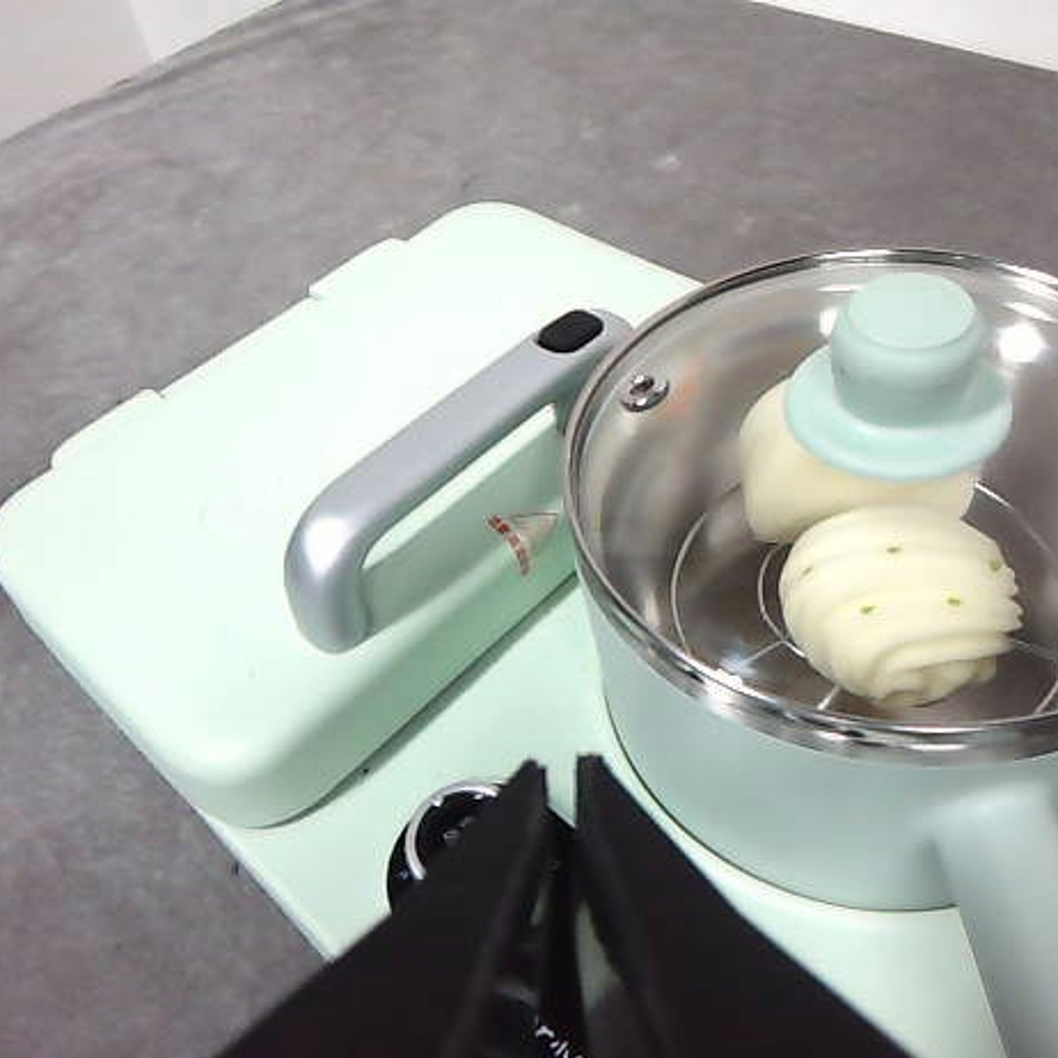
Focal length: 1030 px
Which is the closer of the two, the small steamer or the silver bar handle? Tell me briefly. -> I'd say the small steamer.
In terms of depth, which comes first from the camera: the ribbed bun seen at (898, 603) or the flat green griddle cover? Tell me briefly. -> The ribbed bun, I think.
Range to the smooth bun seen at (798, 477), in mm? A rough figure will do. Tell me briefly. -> Depth: 284 mm.
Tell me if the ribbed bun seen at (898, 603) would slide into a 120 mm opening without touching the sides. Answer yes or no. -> Yes.
